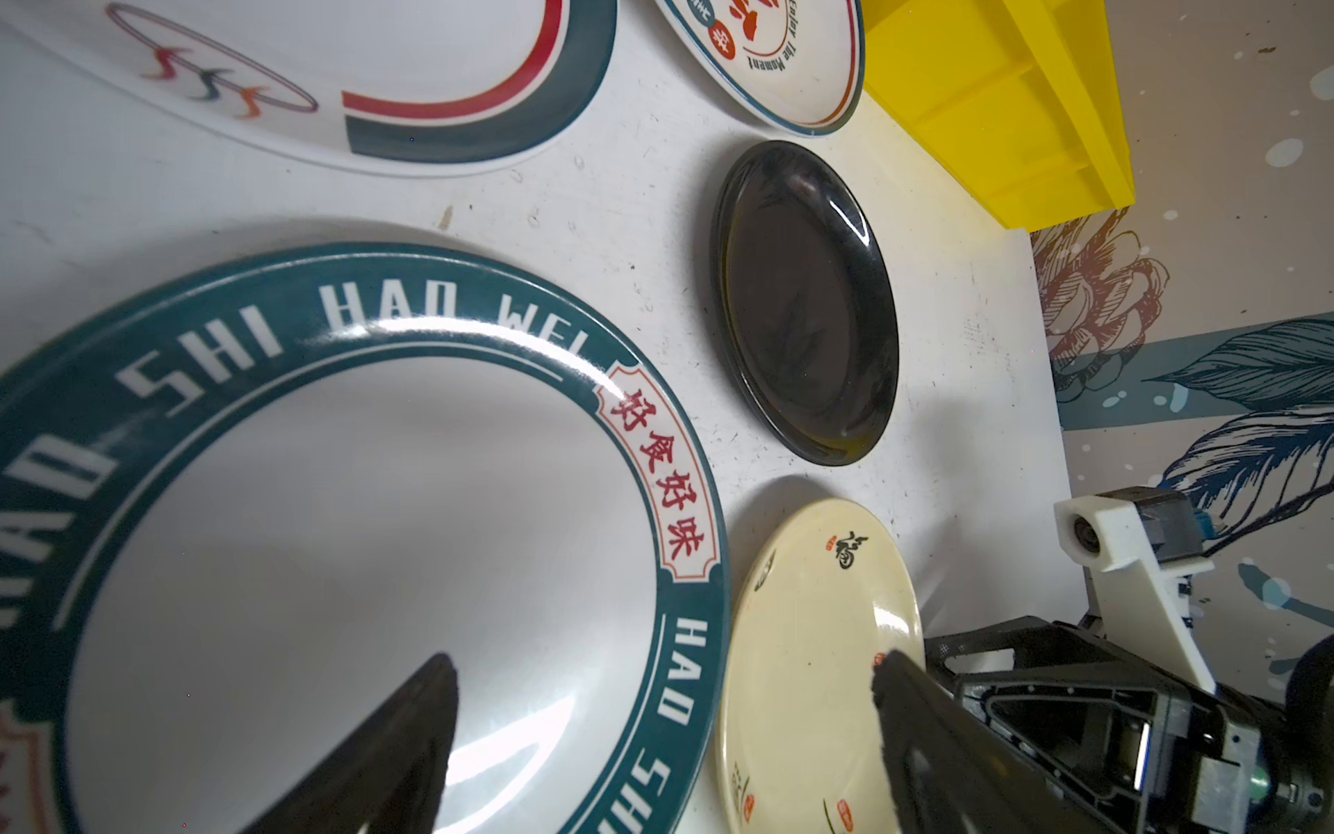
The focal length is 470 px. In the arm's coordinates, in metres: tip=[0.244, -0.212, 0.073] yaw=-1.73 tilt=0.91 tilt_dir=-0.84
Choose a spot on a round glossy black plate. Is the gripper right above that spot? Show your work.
Round glossy black plate: at (803, 290)
Spot straight below the gripper: (529, 623)
Offset right in the image ~ 0.140 m
Offset up in the image ~ 0.136 m
Image right, in the arm's axes = (cos(yaw), sin(yaw)) = (cos(-1.73), sin(-1.73)) = (-0.159, -0.987)
Image up, in the arm's axes = (-sin(yaw), cos(yaw)) = (0.987, -0.159)
Move = offset right * image right + offset up * image up = 0.140 * (-0.159, -0.987) + 0.136 * (0.987, -0.159) = (0.112, -0.160) m
New position = tip + move = (0.244, -0.212) + (0.112, -0.160) = (0.356, -0.372) m
Length of the move = sqrt(0.112**2 + (-0.160)**2) = 0.195 m
Lined up (within 0.02 m)? 0.195 >= 0.02, so no
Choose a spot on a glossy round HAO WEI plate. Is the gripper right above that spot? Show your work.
Glossy round HAO WEI plate: at (349, 461)
Spot straight below the gripper: (529, 623)
Offset right in the image ~ -0.050 m
Offset up in the image ~ 0.043 m
Image right, in the arm's axes = (cos(yaw), sin(yaw)) = (cos(-1.73), sin(-1.73)) = (-0.159, -0.987)
Image up, in the arm's axes = (-sin(yaw), cos(yaw)) = (0.987, -0.159)
Move = offset right * image right + offset up * image up = -0.050 * (-0.159, -0.987) + 0.043 * (0.987, -0.159) = (0.050, 0.043) m
New position = tip + move = (0.244, -0.212) + (0.050, 0.043) = (0.294, -0.169) m
Length of the move = sqrt(0.050**2 + 0.043**2) = 0.066 m
Lined up (within 0.02 m)? 0.066 >= 0.02, so no
